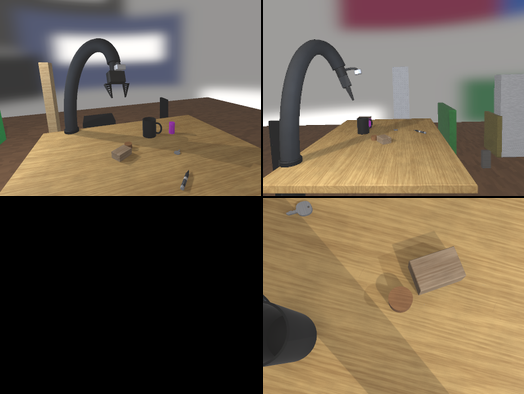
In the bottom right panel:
The distance from the mug at column 270, row 332 to the block at column 436, row 270 is 27 centimetres.
The cylinder at column 400, row 298 appears at a camera distance of 36 centimetres.
The camera sees the block at column 436, row 270 at a depth of 36 centimetres.
Looking through the camera, the mug at column 270, row 332 is about 37 centimetres away.
The range from the camera to the key at column 302, row 209 is 41 centimetres.
The real-world distance between the cylinder at column 400, row 298 and the key at column 302, row 209 is approximately 23 centimetres.
The spot at column 355, row 221 is at a depth of 41 centimetres.
